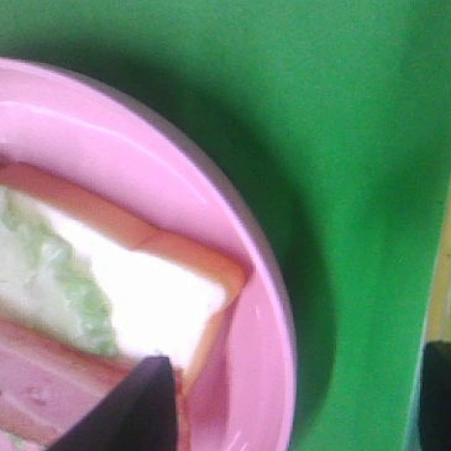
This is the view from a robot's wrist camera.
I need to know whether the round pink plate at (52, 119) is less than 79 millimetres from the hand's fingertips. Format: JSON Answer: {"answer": false}
